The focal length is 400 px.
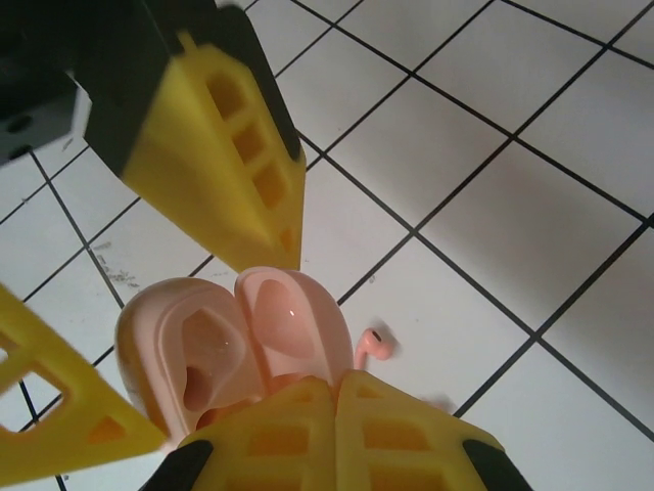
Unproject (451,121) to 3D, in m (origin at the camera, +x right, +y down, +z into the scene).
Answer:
(0.094, -0.097, 0.305)

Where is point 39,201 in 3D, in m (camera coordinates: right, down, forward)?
(-0.280, -0.047, 0.389)

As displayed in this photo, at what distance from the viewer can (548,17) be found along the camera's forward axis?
1.038ft

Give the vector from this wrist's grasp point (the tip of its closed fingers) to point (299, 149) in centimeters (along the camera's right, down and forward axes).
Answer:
(-0.9, -6.1, 1.7)

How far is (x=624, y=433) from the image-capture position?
0.692 feet

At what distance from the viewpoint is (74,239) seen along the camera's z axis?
1.180 feet

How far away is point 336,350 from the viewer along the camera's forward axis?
87mm

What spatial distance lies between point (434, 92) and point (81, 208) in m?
0.329

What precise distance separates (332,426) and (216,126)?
0.065 metres

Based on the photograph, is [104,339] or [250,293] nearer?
[250,293]

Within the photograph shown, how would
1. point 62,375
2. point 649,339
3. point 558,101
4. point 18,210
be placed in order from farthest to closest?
point 18,210 → point 558,101 → point 649,339 → point 62,375

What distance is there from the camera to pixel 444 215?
0.280 meters

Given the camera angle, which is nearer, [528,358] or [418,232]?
[528,358]

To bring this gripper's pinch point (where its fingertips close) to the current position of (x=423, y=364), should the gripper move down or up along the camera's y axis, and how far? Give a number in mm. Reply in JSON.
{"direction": "down", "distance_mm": 36}

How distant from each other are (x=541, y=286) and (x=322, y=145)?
0.190 meters

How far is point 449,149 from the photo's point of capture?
11.68 inches

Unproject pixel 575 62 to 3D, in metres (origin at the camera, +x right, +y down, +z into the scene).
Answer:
(0.184, -0.138, 0.296)

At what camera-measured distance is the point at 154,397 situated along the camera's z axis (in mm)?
78

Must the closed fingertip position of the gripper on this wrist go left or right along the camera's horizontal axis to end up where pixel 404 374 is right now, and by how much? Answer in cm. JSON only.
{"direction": "right", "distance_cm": 4.6}

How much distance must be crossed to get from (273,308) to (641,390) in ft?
0.754

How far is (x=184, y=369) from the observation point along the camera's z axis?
78 mm

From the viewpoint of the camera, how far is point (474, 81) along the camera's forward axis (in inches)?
12.30

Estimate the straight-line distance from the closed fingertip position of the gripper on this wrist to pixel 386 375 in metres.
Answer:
0.168

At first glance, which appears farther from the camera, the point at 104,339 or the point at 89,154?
the point at 89,154

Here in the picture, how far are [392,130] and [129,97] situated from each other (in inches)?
9.77

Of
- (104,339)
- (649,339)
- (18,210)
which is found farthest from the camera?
(18,210)

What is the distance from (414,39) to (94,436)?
1.197 feet
